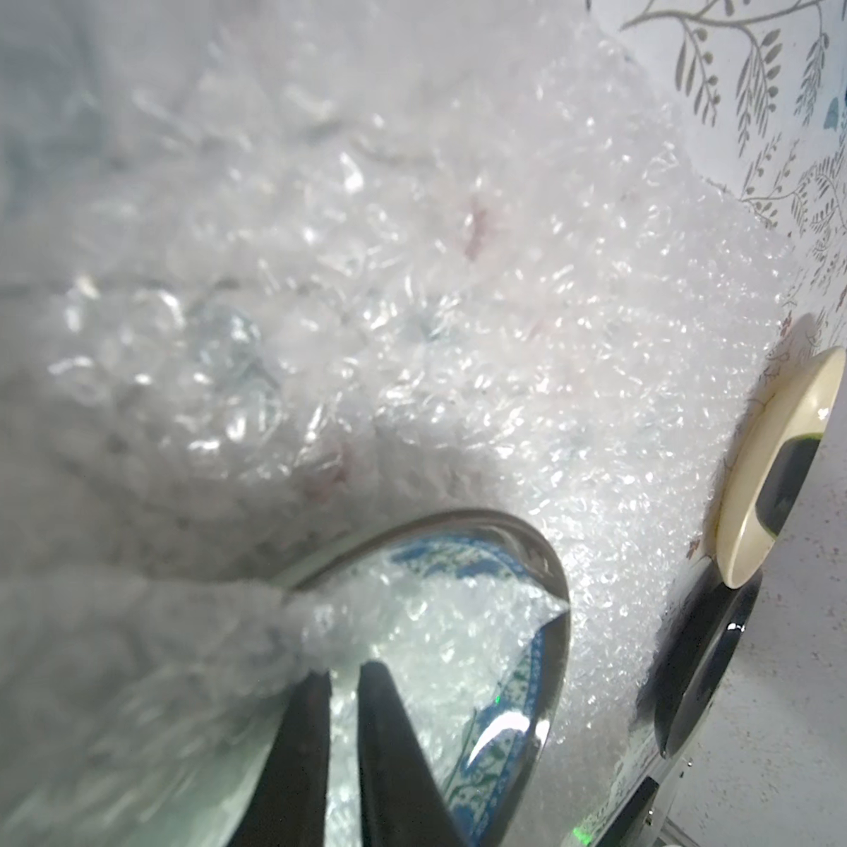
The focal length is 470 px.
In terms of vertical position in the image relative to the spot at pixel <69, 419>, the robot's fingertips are further down.
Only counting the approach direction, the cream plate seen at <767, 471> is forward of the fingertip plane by 167 mm.
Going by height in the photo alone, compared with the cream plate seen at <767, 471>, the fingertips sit lower.
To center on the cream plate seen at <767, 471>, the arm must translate right.
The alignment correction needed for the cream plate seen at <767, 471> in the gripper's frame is 234 mm right and 60 mm down.
